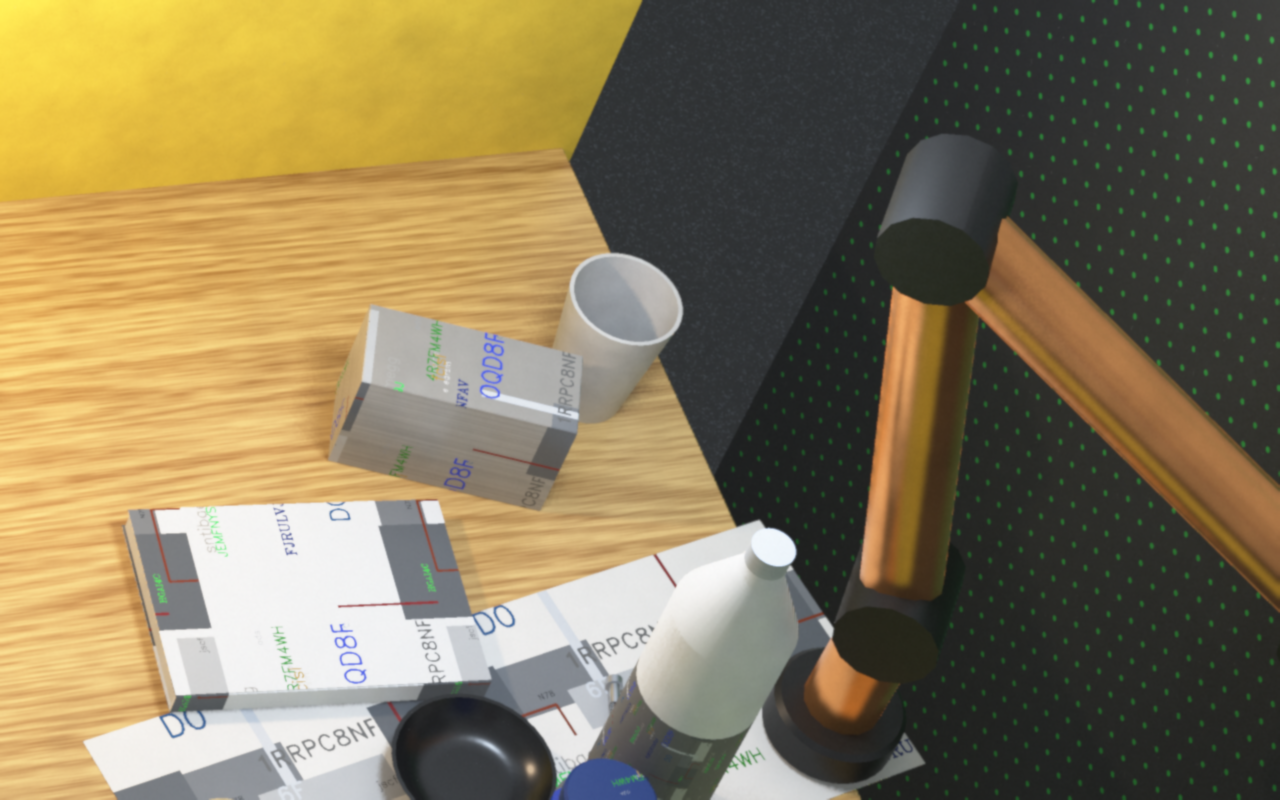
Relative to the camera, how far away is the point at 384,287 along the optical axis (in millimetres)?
3897

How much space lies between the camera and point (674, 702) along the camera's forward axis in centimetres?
350.4

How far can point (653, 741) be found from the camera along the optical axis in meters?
3.538

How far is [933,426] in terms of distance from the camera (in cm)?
348.4

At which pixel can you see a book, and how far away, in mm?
(304, 604), 3665 mm

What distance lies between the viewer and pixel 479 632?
3.722 metres

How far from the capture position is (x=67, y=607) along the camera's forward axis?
142.75 inches

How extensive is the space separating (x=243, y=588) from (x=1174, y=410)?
2.239ft

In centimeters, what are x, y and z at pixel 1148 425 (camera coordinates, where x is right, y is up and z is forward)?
(32.5, -1.6, 338.5)

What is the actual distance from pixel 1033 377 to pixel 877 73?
1.054 metres

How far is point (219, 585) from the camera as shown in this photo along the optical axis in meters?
3.653

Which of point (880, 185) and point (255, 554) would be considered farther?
point (880, 185)

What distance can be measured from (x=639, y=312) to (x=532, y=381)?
0.141 meters

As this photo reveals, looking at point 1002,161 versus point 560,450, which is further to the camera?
point 560,450

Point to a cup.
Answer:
[615,327]

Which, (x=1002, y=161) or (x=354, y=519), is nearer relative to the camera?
(x=1002, y=161)

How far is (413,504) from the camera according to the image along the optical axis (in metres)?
3.751

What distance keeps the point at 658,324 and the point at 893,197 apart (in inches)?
19.56

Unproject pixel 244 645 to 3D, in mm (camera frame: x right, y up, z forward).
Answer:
(-271, -168, 3627)
